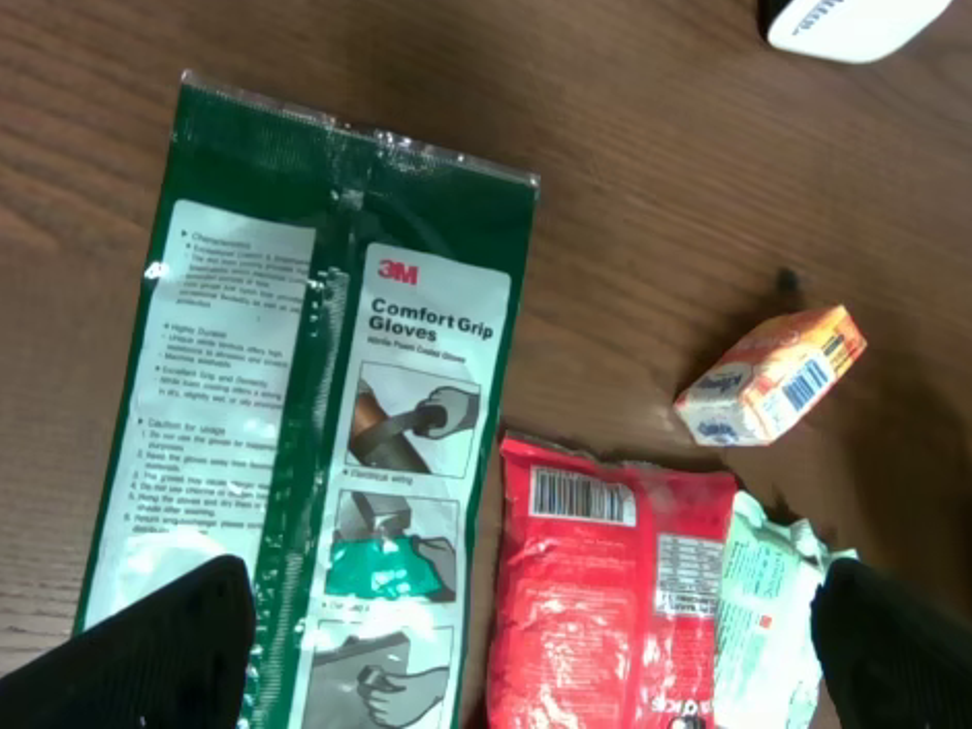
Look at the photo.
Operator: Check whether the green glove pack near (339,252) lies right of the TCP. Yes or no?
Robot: No.
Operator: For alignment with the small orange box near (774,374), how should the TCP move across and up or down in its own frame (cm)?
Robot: Right by 10.2 cm, then down by 5.6 cm.
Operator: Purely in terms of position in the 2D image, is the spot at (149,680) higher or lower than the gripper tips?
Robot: Lower.
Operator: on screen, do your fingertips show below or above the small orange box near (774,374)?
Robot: Below.
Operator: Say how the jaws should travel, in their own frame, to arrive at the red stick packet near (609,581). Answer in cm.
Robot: Right by 3.2 cm, then down by 12.1 cm, then forward by 12.7 cm.
